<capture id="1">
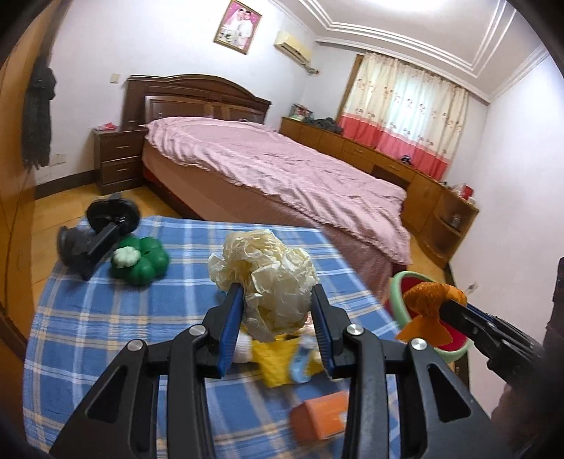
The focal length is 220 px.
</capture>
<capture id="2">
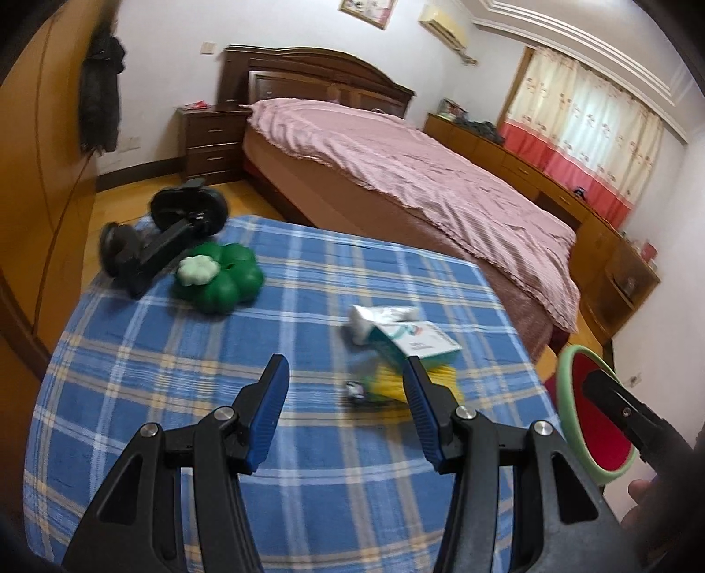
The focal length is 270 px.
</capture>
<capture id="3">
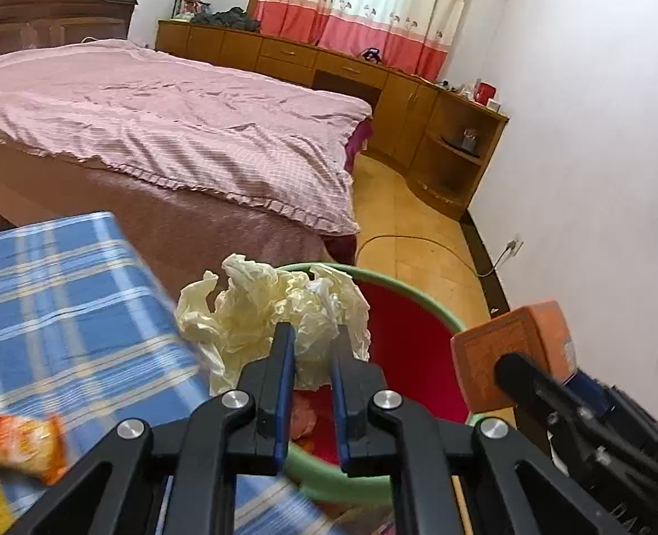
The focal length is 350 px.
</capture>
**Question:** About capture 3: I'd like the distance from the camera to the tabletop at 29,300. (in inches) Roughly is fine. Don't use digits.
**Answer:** Nine inches

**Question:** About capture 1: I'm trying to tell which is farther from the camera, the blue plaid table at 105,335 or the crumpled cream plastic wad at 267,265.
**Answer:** The blue plaid table

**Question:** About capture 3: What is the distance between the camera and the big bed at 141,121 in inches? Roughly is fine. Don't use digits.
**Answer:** Thirty-one inches

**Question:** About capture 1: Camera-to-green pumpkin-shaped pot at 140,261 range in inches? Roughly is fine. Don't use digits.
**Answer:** Ten inches

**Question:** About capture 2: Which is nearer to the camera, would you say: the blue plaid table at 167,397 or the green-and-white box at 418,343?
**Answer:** The blue plaid table

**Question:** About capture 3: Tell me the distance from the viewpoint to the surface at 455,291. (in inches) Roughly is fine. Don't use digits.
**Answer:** Sixty-one inches

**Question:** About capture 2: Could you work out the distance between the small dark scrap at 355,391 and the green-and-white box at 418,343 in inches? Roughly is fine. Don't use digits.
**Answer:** Three inches

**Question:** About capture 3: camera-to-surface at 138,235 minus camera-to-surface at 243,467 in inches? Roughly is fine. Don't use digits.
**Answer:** Twenty-five inches

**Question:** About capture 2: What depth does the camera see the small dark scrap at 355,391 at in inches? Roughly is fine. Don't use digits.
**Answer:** Eight inches

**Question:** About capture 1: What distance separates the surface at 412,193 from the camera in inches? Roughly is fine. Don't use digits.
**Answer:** Ninety-nine inches

